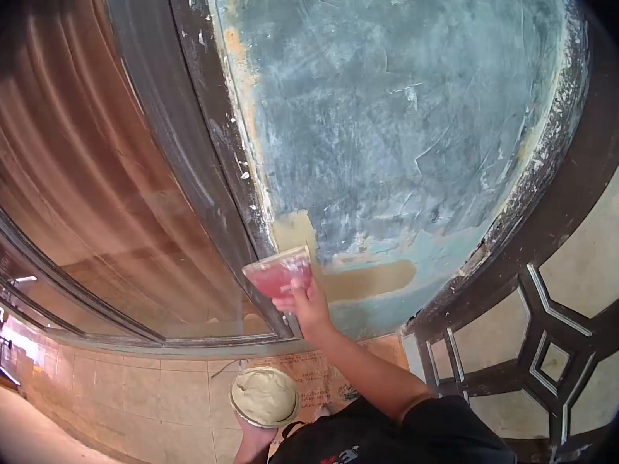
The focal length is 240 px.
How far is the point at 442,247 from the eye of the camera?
0.564 meters

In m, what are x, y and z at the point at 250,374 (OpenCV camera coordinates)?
(-0.125, 0.312, 0.442)

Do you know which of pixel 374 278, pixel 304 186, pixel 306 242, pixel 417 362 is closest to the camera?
pixel 304 186

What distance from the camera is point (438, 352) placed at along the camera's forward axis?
980mm

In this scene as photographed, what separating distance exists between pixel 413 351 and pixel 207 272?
1231 mm

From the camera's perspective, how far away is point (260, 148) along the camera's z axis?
0.279 metres

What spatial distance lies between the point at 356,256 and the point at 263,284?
0.209 metres

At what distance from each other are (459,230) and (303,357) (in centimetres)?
118.1

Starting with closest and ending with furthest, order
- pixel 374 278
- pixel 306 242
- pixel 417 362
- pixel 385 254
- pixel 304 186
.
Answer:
1. pixel 304 186
2. pixel 306 242
3. pixel 385 254
4. pixel 374 278
5. pixel 417 362

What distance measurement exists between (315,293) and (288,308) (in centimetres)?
6.2

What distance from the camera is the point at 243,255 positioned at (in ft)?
1.526

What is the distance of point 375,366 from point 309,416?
3.348ft

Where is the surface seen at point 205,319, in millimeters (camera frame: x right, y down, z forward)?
(-676, 572, 1376)

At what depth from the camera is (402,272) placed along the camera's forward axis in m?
0.630

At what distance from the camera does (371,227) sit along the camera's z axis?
441 mm

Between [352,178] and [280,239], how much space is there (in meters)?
0.173

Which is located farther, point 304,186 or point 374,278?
point 374,278

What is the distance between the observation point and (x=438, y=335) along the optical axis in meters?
0.982

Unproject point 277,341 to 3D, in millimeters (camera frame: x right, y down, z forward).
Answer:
(-148, 517, 1028)

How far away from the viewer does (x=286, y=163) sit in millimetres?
303

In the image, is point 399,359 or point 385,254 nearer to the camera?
point 385,254

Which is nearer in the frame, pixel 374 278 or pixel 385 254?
pixel 385 254

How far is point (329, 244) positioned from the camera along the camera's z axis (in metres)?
0.463
